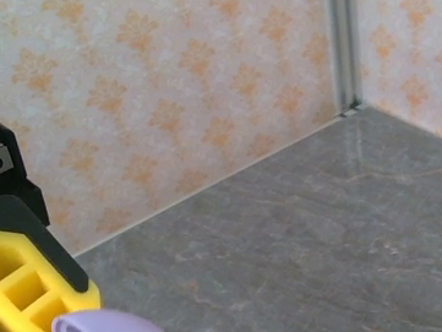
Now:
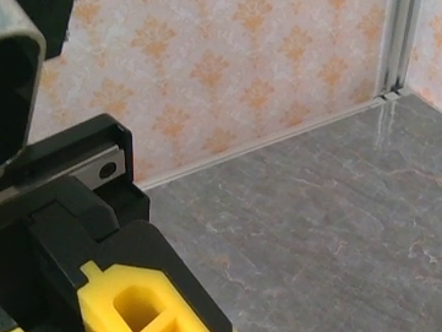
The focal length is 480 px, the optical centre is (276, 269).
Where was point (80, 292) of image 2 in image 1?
moved
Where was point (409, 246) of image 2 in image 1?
[370, 243]
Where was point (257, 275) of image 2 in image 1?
[223, 293]
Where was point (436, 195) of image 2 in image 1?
[395, 192]
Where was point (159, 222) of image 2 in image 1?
[132, 260]
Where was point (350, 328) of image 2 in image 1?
[314, 328]
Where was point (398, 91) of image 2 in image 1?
[357, 107]
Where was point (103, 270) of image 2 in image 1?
moved
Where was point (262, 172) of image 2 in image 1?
[227, 200]
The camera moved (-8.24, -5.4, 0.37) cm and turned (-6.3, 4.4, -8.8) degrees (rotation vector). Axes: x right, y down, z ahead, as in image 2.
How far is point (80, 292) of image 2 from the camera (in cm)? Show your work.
In image 1: it moved, so can't triangulate
Depth by eye ≈ 10.9 cm
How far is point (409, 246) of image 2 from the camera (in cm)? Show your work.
In image 1: (370, 243)
Lens distortion: small
With the camera's turn undone = (370, 243) rotated by (6.3, -4.4, 8.8) degrees = (340, 202)
Disparity in x = 340 - 409 = -69 px
Pixels from centre = 340 - 276 = 64 px
Depth = (focal length * move right - pixels from centre * move ahead) / disparity = (480 * (-8.24) - 64 * 0.37) / (-69) = (-3955.2 - 23.68) / (-69) = -3978.88 / (-69) = 57.7 cm
